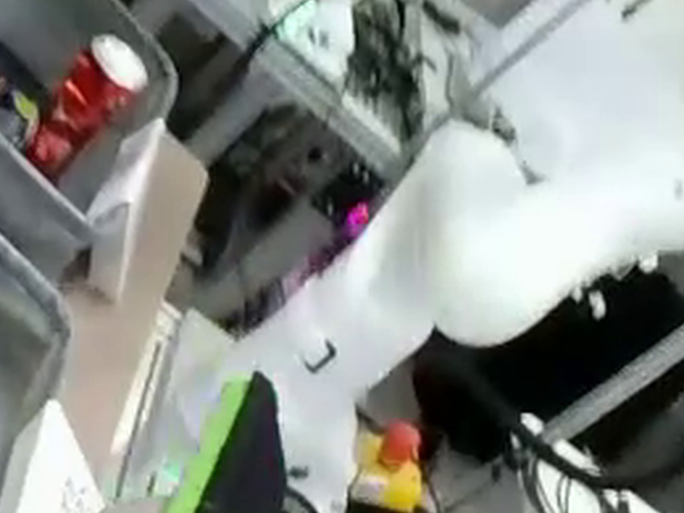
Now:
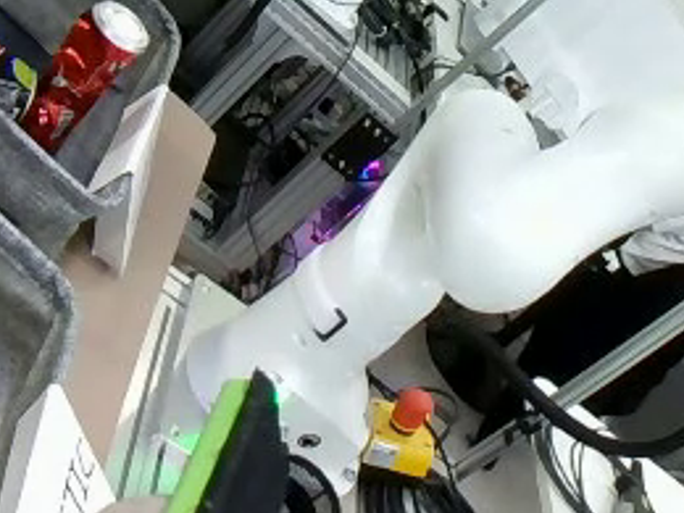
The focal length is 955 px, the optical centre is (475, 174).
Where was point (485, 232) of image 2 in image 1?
[475, 264]
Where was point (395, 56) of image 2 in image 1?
[384, 104]
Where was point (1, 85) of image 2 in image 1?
[3, 115]
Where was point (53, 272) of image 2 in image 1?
[52, 294]
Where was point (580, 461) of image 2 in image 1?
[566, 497]
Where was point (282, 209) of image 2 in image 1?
[271, 253]
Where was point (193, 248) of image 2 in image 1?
[183, 289]
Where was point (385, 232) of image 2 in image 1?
[375, 265]
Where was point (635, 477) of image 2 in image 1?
out of view
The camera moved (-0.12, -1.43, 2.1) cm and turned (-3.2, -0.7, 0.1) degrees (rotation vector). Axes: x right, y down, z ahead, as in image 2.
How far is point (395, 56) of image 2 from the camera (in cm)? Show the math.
Same point in image 1: (384, 104)
Lens distortion: small
Corrected for the turn = (384, 104) rotated by (3.2, 0.7, -0.1) degrees = (395, 50)
Shift in y = 50 − 56 = -6 px, too small to triangulate
Estimated depth ≈ 201.7 cm
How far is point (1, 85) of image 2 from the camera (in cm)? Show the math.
Same point in image 1: (3, 115)
Lens distortion: too large to triangulate
Estimated depth ≈ 64.3 cm
